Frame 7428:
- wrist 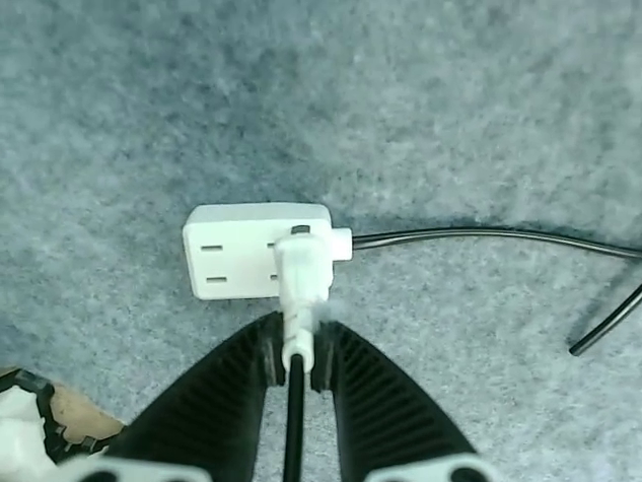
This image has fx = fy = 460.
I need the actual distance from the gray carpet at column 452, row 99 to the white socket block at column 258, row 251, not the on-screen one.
3.1 in
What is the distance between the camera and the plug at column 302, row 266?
5.1 in
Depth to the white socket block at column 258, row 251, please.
6.0 in
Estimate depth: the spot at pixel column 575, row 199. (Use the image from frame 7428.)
6.3 in
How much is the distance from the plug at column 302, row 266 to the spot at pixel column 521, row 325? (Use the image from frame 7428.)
4.2 in
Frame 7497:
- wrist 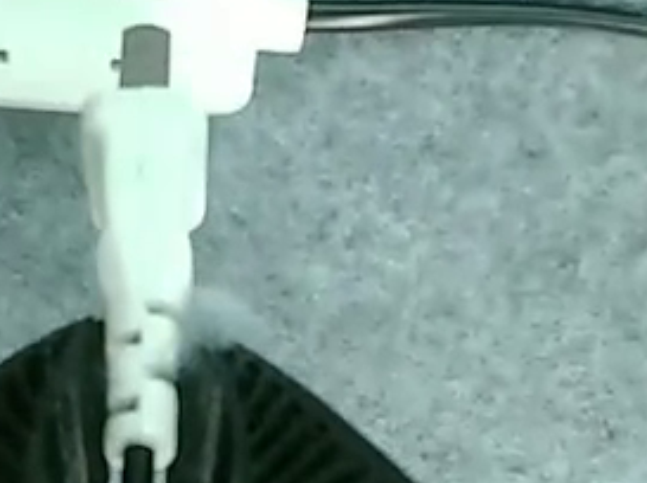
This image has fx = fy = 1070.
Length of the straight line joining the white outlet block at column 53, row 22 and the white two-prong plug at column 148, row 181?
1.3 in
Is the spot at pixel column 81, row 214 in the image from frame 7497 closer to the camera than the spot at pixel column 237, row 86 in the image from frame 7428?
no
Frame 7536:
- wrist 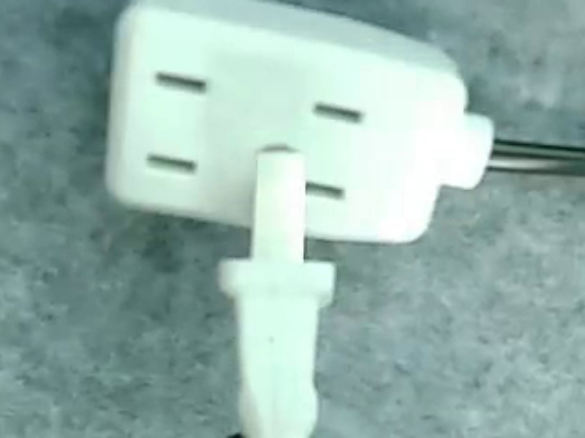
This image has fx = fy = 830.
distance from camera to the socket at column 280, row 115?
4.6 in
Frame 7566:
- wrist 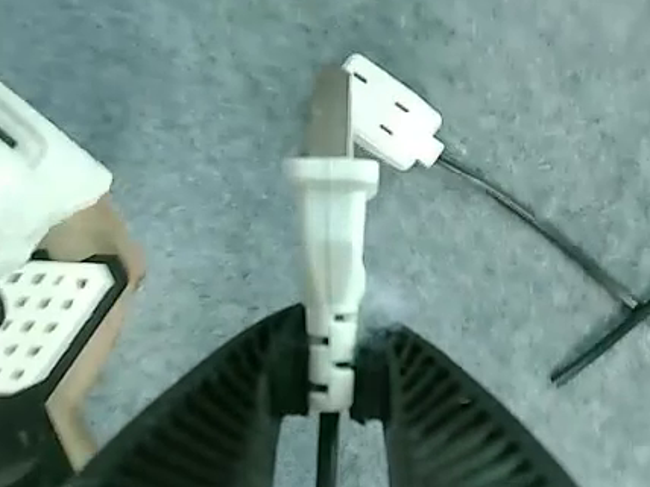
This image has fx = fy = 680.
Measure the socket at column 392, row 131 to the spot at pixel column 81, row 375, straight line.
6.4 in
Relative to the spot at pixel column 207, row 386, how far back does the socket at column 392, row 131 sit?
7.1 in
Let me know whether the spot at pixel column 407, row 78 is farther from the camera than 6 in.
yes
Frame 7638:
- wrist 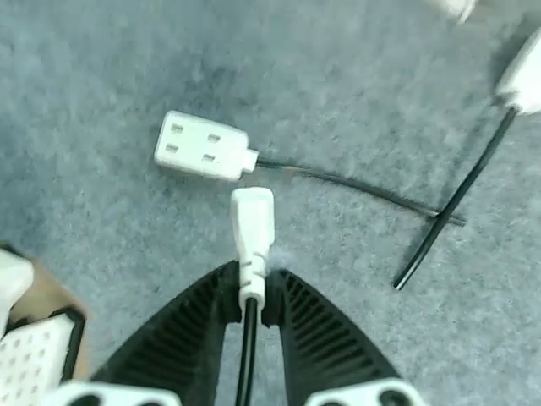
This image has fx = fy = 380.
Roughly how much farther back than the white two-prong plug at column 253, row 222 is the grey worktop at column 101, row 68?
4.3 in
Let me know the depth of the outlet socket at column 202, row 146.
8.5 in
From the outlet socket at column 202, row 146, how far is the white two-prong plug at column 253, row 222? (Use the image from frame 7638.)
4.1 in
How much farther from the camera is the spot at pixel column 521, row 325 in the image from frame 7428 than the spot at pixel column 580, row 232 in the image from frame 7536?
1.5 in
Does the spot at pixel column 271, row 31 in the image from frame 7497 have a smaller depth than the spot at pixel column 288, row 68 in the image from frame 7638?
yes
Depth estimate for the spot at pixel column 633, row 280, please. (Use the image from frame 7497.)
7.9 in
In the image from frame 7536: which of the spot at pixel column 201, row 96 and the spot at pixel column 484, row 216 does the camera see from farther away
the spot at pixel column 484, row 216
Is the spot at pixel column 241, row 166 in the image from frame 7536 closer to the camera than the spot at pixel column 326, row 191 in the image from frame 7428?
yes
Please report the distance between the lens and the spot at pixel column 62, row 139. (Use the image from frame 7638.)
9.2 in
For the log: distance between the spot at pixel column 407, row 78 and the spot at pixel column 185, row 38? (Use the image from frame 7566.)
3.9 in
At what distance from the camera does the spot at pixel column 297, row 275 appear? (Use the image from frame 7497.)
7.7 in
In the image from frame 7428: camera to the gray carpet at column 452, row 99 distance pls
5.7 in
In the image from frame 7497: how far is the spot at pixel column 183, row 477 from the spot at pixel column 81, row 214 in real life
3.0 in
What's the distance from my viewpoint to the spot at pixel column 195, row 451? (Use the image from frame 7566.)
3.7 in
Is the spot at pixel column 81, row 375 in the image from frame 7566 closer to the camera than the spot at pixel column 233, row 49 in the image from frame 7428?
no
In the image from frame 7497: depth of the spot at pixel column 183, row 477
4.7 in
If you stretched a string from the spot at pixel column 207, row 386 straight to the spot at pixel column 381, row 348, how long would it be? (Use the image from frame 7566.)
1.2 in
